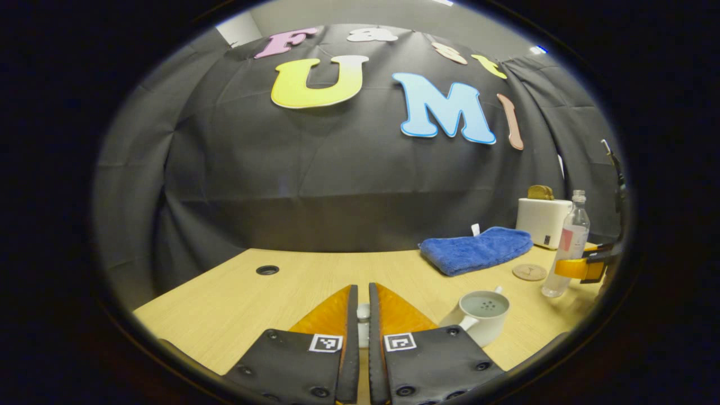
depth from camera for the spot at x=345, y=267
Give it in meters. Around 0.407 m.
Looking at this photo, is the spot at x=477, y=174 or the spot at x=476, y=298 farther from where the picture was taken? The spot at x=477, y=174.
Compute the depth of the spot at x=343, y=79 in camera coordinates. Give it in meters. Around 0.449 m.
